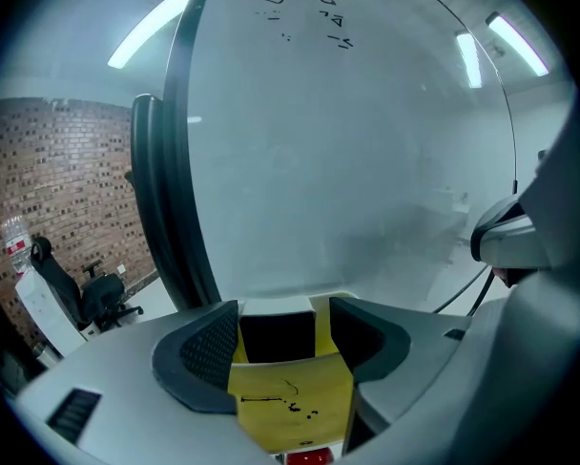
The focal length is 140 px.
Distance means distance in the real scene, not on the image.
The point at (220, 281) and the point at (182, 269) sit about 3 centimeters from each other.
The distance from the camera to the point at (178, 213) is 8 centimeters.
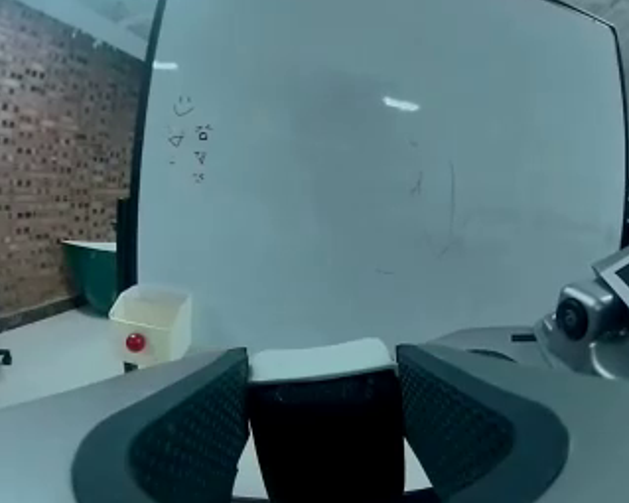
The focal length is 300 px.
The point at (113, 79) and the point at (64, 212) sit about 136 centimeters from each other.
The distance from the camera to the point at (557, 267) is 58 centimeters.
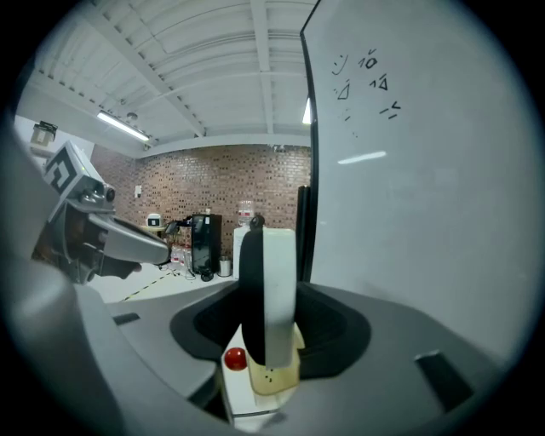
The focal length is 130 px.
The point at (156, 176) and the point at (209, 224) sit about 215 centimeters from each other.
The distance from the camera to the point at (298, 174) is 232 centimeters.
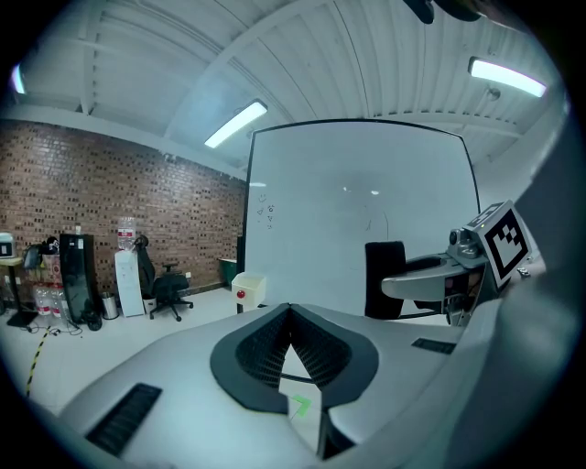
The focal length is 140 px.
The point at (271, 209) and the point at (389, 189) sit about 50 centimeters from each other.
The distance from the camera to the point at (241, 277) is 56 centimeters.
